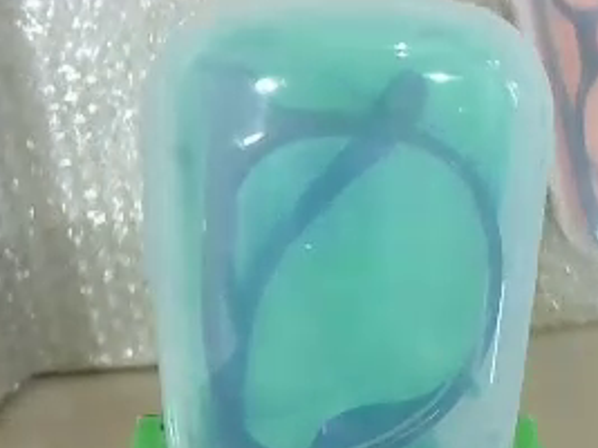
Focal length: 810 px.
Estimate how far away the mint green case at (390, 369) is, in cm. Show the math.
Physical size ≈ 5.7 cm
Edges: (162, 369), (522, 369)
Size in pixels = 522 - 162 = 360 px
Depth = focal length * physical size / size in pixels = 810 * 5.7 / 360 = 12.8 cm
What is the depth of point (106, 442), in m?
0.27
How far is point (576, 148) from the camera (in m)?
0.27
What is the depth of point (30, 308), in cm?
29.6
